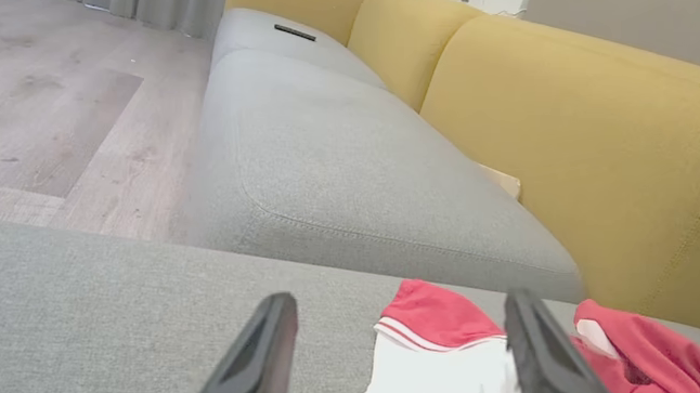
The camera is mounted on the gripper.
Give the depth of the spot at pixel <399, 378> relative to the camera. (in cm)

29.0 cm

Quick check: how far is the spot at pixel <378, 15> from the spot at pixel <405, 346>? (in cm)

224.8 cm

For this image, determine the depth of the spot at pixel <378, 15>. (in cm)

240.9 cm

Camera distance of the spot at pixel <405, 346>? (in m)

0.343 m

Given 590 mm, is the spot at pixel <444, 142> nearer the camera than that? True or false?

false

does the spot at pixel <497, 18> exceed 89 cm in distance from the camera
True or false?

true

